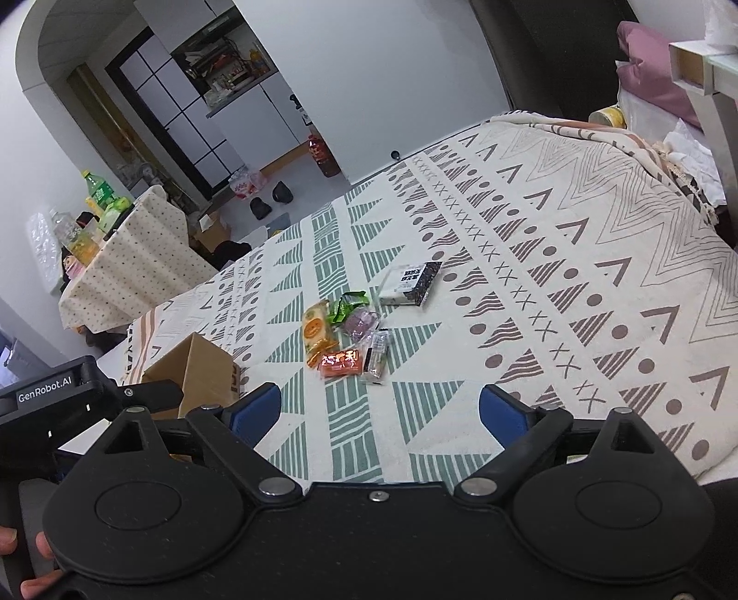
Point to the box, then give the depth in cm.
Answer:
(199,374), 38.9 cm

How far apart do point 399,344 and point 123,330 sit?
55.79 inches

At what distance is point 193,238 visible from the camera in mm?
2002

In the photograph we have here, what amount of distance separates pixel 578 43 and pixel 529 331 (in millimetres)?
606

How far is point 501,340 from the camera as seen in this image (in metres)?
0.327

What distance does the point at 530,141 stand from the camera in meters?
0.482

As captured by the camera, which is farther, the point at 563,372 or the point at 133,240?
the point at 133,240

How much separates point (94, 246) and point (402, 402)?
104.9 centimetres

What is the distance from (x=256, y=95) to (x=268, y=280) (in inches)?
90.65

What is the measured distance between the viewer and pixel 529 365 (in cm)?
29.4

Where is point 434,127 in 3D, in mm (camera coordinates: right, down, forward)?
(272, -851, 1490)

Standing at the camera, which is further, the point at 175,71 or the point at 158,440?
the point at 175,71

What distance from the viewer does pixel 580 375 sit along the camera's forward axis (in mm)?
259

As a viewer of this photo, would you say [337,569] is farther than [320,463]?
No

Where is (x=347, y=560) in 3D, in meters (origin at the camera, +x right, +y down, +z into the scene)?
(-0.004, 0.037, 0.040)

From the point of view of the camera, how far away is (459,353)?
0.343 meters

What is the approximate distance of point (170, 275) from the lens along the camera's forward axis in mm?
937

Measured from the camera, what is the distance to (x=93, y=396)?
0.387ft
